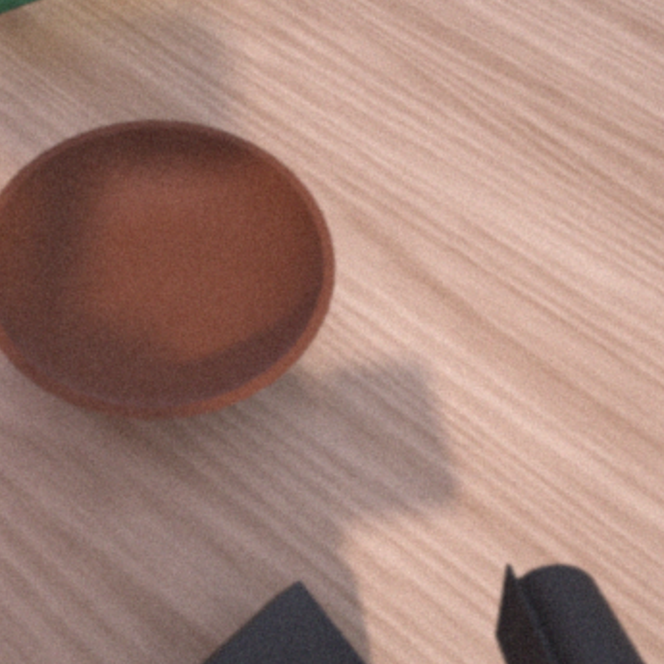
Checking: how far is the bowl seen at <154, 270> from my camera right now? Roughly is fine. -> 17 centimeters
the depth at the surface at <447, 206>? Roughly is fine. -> 21 centimeters
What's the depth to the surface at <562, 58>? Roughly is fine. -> 25 centimeters
